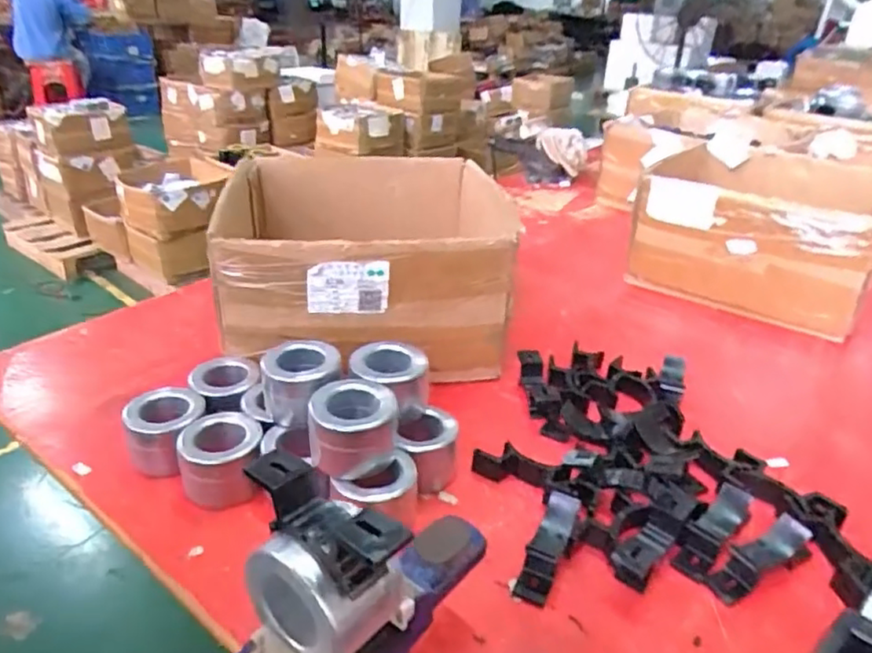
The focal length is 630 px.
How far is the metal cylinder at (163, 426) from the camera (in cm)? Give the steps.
Endpoints: (164, 387), (164, 477)
Real size ≈ 8.4 cm
Size in the image = 477 - 387 = 90 px
Depth = focal length × real size / size in the image = 630 × 8.4 / 90 = 58.8 cm
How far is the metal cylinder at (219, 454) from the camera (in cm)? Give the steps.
Endpoints: (219, 412), (219, 510)
Real size ≈ 8.6 cm
Size in the image = 510 - 412 = 98 px
Depth = focal length × real size / size in the image = 630 × 8.6 / 98 = 55.3 cm
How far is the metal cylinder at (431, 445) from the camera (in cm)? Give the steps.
Endpoints: (427, 406), (427, 494)
Real size ≈ 8.2 cm
Size in the image = 494 - 406 = 88 px
Depth = focal length × real size / size in the image = 630 × 8.2 / 88 = 58.7 cm
